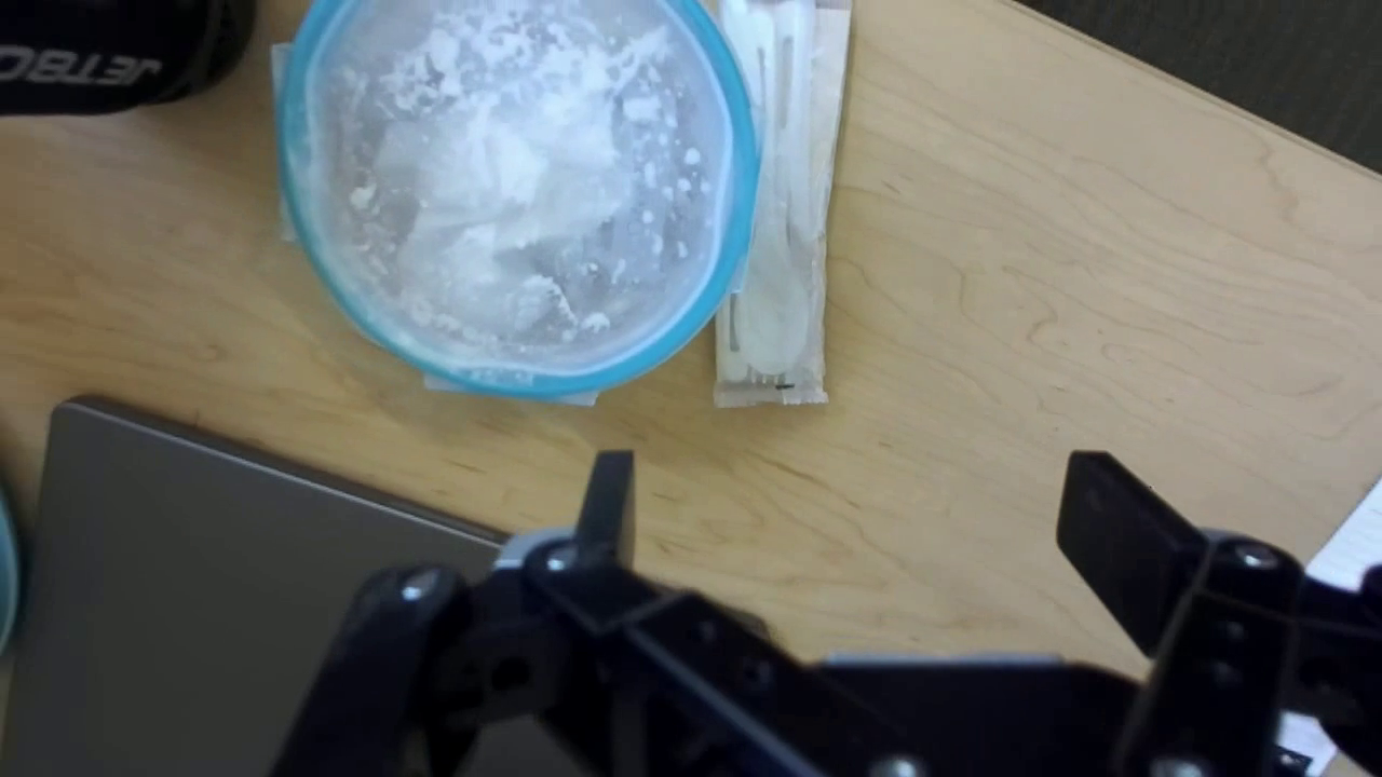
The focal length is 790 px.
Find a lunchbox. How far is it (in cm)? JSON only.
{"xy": [519, 194], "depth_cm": 27.6}
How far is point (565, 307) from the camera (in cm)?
29.1
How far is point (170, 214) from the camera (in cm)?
35.2
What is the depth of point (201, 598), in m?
0.401
